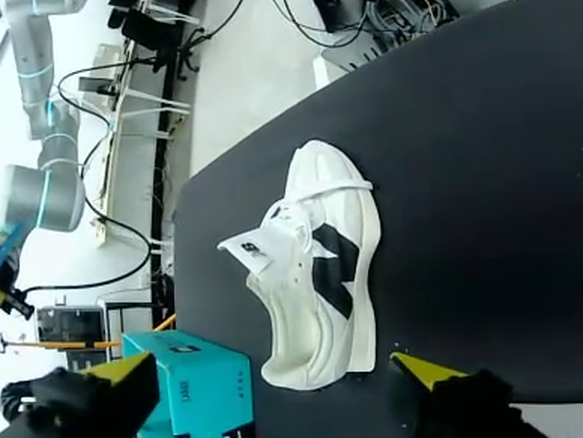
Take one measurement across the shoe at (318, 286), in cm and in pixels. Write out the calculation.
Real size ≈ 21.4 cm
Edges: (285, 189), (347, 370)
Size in pixels = √((347 - 285)² + (370 - 189)²) = 191 px
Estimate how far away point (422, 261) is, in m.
0.298
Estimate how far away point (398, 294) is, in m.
0.319
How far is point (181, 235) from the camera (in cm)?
84.2
